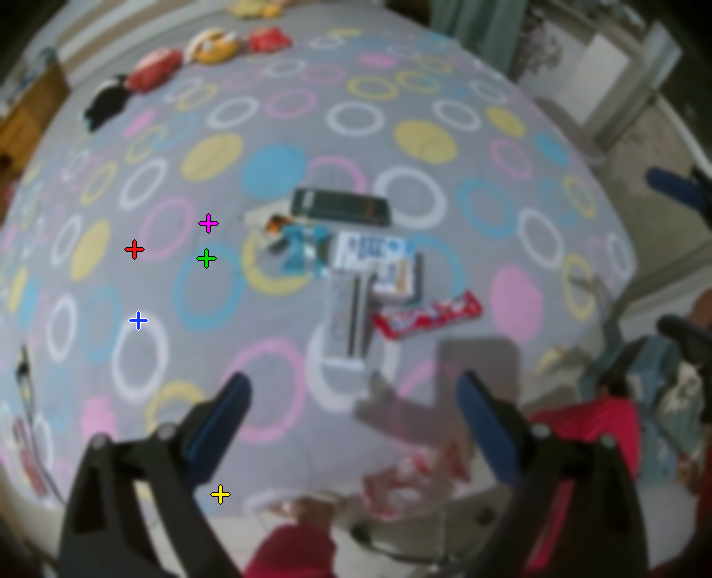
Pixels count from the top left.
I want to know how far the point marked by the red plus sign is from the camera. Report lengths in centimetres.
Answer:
29.6
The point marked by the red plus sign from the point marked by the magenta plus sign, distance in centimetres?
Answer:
13.0
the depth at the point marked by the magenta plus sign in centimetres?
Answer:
31.6
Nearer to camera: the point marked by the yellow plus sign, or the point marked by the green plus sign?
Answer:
point marked by the yellow plus sign
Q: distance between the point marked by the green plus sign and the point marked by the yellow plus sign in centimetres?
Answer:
28.3
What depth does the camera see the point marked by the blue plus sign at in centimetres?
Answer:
26.8
